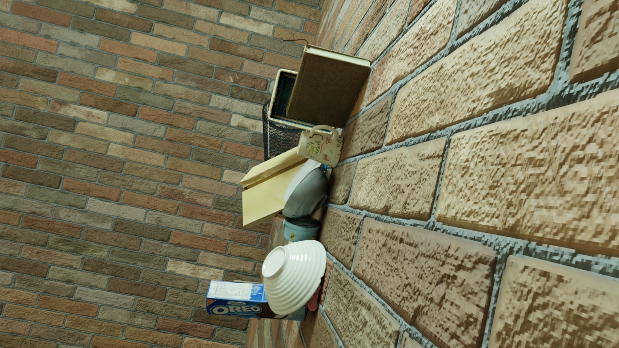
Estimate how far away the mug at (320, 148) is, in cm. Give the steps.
Endpoints: (300, 135), (341, 150)
Actual span ≈ 10.4 cm
Apparent span = sqrt((341 - 300)^2 + (150 - 135)^2) = 44 px
Focal length ≈ 440 px
Depth = focal length * actual span / apparent span = 440 * 10.4 / 44 = 104.0 cm
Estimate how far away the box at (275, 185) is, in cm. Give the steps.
Endpoints: (297, 147), (244, 226)
Actual span ≈ 28.5 cm
Apparent span = sqrt((297 - 244)^2 + (226 - 147)^2) = 95 px
Depth = focal length * actual span / apparent span = 440 * 28.5 / 95 = 132.0 cm
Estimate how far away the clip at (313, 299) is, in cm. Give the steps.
Endpoints: (320, 287), (306, 306)
Actual span ≈ 4.9 cm
Apparent span = sqrt((320 - 306)^2 + (306 - 287)^2) = 24 px
Depth = focal length * actual span / apparent span = 440 * 4.9 / 24 = 89.8 cm
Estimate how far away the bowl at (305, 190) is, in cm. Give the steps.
Endpoints: (323, 170), (282, 214)
Actual span ≈ 14.4 cm
Apparent span = sqrt((323 - 282)^2 + (214 - 170)^2) = 60 px
Depth = focal length * actual span / apparent span = 440 * 14.4 / 60 = 105.6 cm
